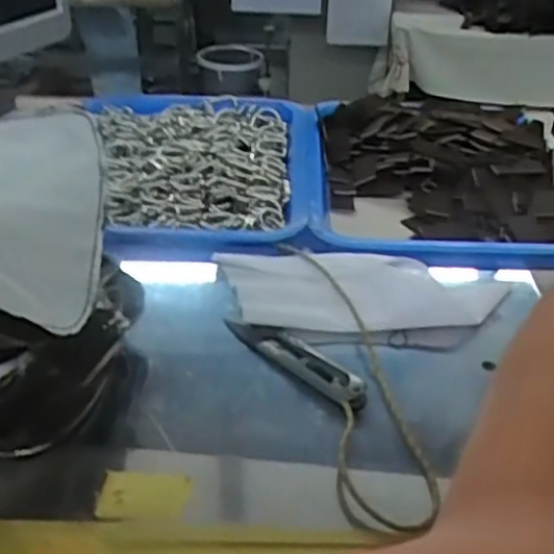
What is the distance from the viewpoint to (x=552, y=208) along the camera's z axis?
0.518 m

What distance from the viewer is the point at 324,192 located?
566 millimetres

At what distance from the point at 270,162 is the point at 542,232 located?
232 mm

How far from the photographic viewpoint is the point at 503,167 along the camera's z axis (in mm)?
569

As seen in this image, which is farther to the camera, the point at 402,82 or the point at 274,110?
the point at 402,82

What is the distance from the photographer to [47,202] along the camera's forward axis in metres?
0.318

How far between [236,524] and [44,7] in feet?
1.449

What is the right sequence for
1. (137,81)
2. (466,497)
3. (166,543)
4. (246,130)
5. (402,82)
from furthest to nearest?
(137,81)
(402,82)
(246,130)
(166,543)
(466,497)

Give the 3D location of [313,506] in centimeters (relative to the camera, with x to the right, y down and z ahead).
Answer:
(1.6, 10.2, 30.6)

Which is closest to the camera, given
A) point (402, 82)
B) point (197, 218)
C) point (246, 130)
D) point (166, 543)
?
point (166, 543)

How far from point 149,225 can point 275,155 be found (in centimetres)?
15.2

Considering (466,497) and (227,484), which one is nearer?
(466,497)

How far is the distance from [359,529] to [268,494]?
0.044m

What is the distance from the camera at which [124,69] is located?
274.5 cm

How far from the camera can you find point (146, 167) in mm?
565

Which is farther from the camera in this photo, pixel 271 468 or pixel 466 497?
pixel 271 468

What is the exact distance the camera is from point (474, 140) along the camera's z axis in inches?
24.05

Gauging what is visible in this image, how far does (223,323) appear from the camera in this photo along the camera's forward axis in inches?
16.47

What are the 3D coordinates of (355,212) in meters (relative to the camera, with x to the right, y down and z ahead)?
(0.064, -0.052, 0.562)

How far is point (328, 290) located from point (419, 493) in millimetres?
157

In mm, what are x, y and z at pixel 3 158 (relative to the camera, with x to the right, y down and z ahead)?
(-127, -55, 327)

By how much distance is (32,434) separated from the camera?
32.9cm

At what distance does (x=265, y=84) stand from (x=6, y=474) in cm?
244.1
